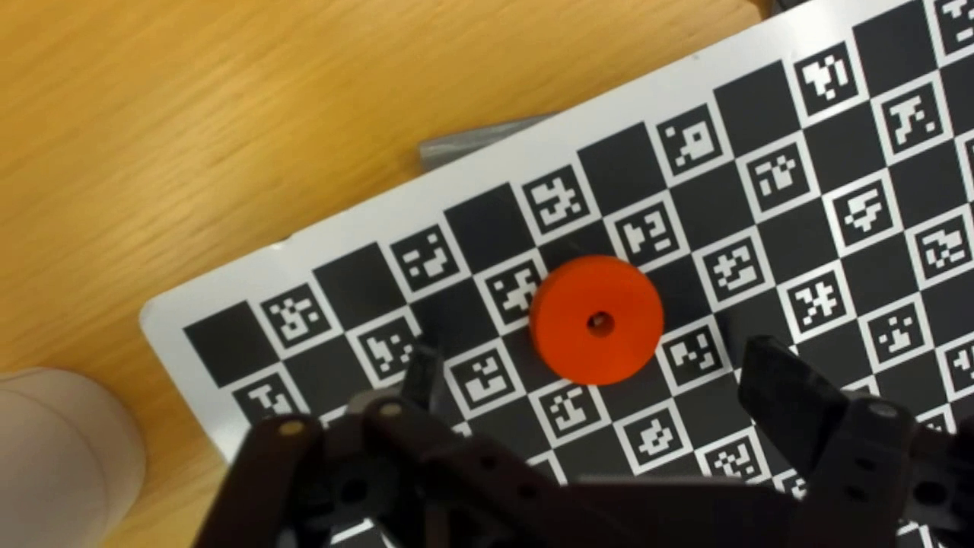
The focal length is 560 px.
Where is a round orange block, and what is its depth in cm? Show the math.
Pixel: (597, 320)
Opposite edges: (529, 320), (663, 320)
Size in the image = 663 - 529 = 134 px
Actual size ≈ 3.7 cm
Depth = focal length * actual size / size in the image = 560 * 3.7 / 134 = 15.5 cm
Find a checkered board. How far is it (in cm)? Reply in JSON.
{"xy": [723, 205], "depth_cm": 15.8}
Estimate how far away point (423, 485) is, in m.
0.10
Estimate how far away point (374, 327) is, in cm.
15.9
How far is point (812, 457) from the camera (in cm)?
12.8
